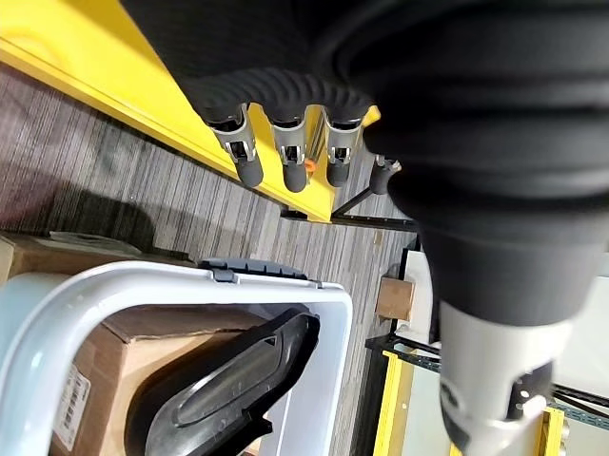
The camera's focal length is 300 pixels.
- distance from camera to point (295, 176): 7.2 inches
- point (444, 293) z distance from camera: 2.5 inches
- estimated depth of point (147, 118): 15.6 inches
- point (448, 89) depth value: 1.9 inches
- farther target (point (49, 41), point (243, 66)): point (49, 41)
